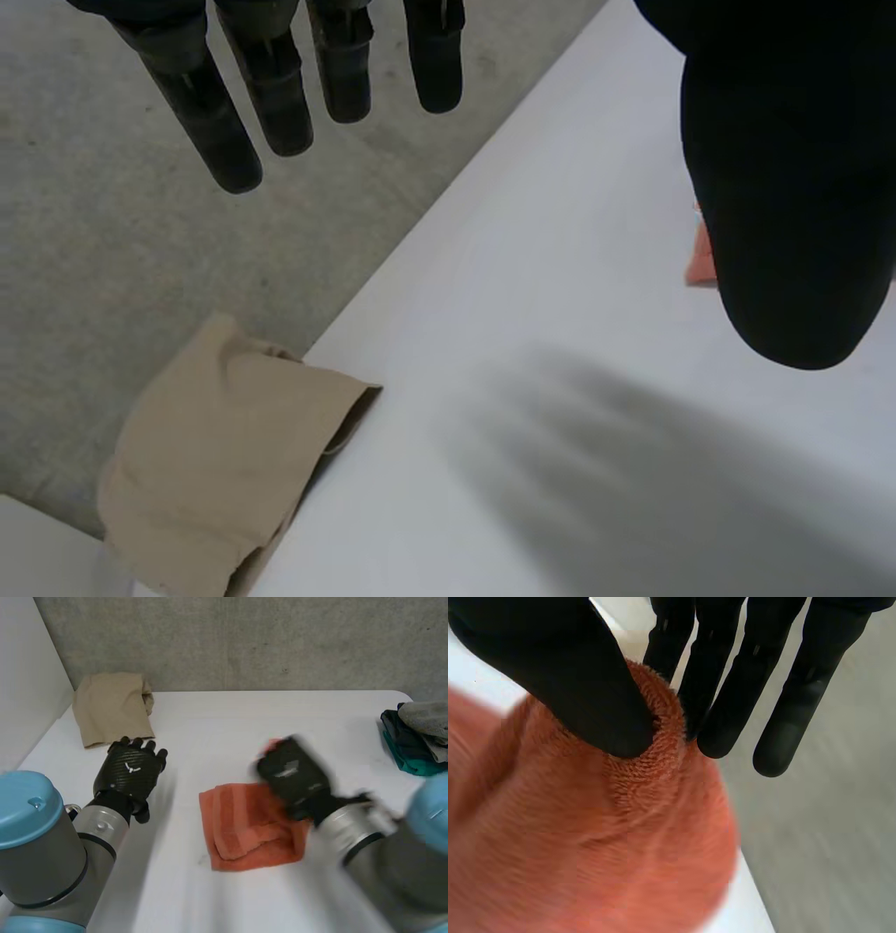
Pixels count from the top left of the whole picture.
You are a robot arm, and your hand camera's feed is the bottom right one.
depth reading for the point at (884, 814): 58 centimetres
distance camera to the point at (740, 902): 54 centimetres
the point at (883, 661) depth estimate: 64 centimetres
distance from camera to the point at (875, 672): 65 centimetres
